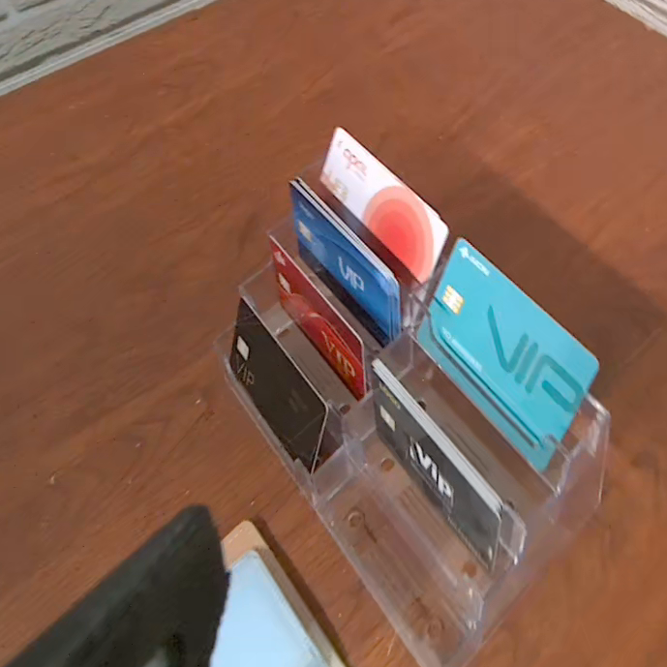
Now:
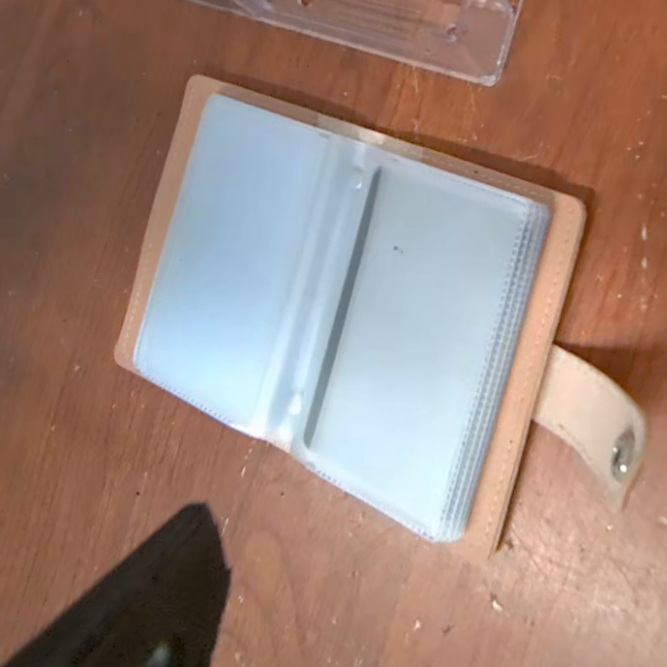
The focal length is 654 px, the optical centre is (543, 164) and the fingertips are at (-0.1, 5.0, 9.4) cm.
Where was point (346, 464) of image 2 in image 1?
out of view
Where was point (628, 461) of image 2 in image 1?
out of view
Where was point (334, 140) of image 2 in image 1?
[313, 653]
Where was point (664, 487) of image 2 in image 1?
out of view
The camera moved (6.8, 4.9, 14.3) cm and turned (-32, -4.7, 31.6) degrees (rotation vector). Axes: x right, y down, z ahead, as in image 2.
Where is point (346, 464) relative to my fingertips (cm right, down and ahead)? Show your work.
Same point in image 1: out of view, so can't triangulate
Depth by eye: about 20.2 cm
Right of the camera: about -6.1 cm
Down from the camera: about 8.7 cm
From the fingertips = (right, down, depth) - fingertips = (-6.1, 8.7, 20.2) - (-0.1, 5.0, 9.4) = (-6.0, 3.7, 10.8) cm
Between the fingers? no
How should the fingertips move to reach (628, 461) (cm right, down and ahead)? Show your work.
Same point in image 1: out of view, so can't triangulate
Depth by eye: about 14.8 cm
Right of the camera: about 1.9 cm
Down from the camera: about 6.3 cm
From the fingertips = (right, down, depth) - fingertips = (1.9, 6.3, 14.8) - (-0.1, 5.0, 9.4) = (2.0, 1.3, 5.4) cm
Between the fingers? no
